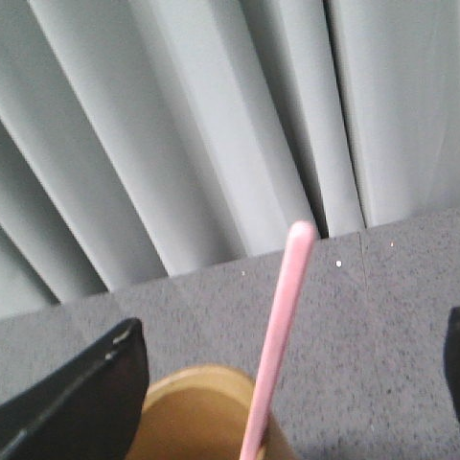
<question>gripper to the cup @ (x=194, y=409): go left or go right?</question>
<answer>Left.</answer>
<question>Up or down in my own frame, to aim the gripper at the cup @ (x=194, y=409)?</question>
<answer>Down.</answer>
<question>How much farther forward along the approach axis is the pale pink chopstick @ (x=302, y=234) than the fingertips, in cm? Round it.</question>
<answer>Approximately 2 cm.</answer>
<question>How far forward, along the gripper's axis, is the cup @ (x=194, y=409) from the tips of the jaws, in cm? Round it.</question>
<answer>Approximately 8 cm.</answer>
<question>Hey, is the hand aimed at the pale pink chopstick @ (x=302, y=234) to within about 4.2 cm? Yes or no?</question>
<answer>Yes.</answer>
